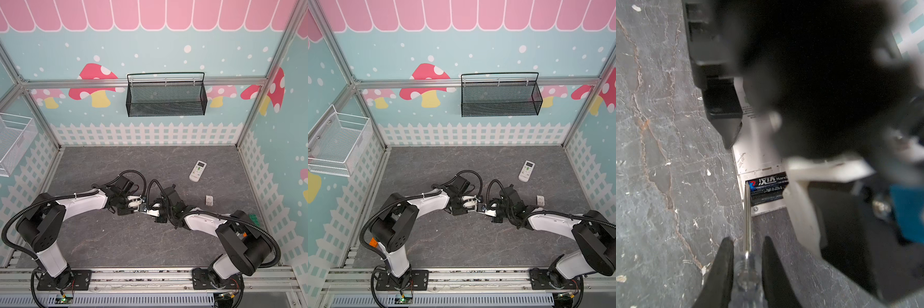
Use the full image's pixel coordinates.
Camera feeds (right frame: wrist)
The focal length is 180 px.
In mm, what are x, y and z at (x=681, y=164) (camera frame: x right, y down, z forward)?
(-77, 8, 147)

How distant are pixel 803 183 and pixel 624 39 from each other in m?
0.200

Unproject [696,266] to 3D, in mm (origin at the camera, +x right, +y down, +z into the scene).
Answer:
(-57, 81, 134)

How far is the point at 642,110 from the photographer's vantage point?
0.462 feet

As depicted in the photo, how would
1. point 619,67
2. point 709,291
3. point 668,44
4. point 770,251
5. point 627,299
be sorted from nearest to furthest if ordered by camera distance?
point 709,291
point 770,251
point 627,299
point 619,67
point 668,44

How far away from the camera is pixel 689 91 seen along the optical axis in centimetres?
16.8

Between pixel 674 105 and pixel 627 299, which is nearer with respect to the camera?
pixel 627 299

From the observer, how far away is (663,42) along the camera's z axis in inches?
6.56

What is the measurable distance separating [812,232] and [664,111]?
0.150 meters

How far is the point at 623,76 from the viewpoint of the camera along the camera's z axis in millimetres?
139

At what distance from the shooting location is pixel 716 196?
15.6cm

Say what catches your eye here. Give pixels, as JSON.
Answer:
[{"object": "screwdriver", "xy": [747, 216]}]

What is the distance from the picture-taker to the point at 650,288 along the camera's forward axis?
0.382 feet

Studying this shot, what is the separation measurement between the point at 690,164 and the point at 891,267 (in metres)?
0.143

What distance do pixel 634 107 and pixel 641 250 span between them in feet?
0.348

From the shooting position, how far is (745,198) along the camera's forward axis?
0.501ft

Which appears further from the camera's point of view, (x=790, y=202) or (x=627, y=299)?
(x=627, y=299)

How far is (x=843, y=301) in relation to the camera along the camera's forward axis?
0.646ft
